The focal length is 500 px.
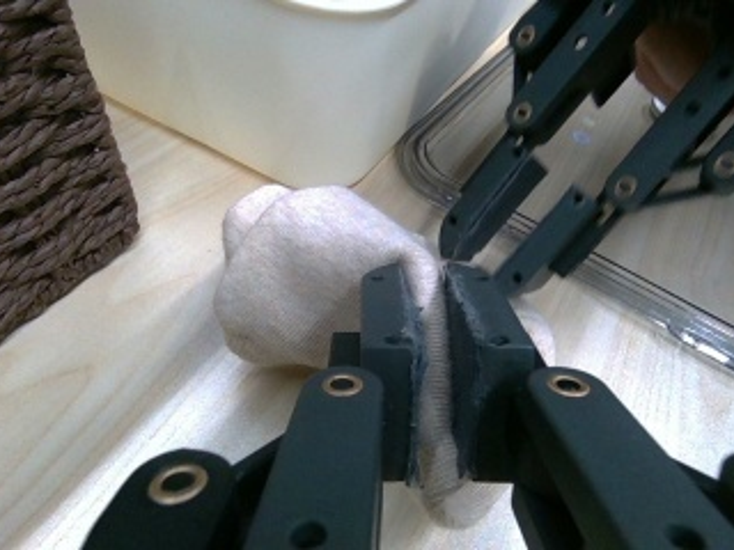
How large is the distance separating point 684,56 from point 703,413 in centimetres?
11.0

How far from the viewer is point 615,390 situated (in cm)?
15.8

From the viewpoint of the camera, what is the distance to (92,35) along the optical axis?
0.185 metres

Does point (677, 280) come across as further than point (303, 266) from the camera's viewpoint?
Yes

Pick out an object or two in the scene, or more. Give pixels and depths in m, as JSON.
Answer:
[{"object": "beige sock", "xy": [319, 276], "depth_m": 0.102}, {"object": "table", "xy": [67, 388], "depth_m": 0.139}]

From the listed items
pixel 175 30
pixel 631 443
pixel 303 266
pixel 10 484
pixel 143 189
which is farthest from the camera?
pixel 143 189

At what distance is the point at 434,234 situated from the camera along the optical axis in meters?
0.191

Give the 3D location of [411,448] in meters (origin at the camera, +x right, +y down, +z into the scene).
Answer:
(0.007, 0.028, 0.081)

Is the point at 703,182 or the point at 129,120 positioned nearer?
the point at 703,182

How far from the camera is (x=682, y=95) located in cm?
12.1

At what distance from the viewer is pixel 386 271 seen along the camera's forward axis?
9.6 cm

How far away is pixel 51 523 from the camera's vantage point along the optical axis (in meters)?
0.120

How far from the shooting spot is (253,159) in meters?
0.192

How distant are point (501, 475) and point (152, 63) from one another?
7.00 inches

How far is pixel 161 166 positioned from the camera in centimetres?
19.6

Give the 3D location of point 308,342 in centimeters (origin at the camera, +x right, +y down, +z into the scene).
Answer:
(-1.3, 1.5, 10.9)

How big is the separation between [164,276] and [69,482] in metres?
0.066

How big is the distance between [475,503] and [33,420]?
0.382 ft
